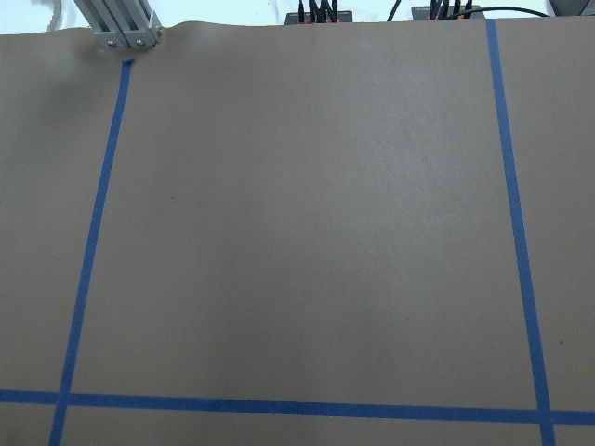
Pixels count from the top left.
**Question:** As seen in the photo, which lies farther from the camera: the surface at (445,78) or the surface at (76,432)?
A: the surface at (76,432)
B: the surface at (445,78)
**Answer:** B

**Question:** As seen in the photo, which lies farther from the camera: the surface at (288,93) or the surface at (71,339)?
A: the surface at (71,339)
B: the surface at (288,93)
**Answer:** B

**Question:** How far into the scene is the surface at (176,119), counting from the camera?
A: 207mm
B: 456mm
C: 307mm
**Answer:** B

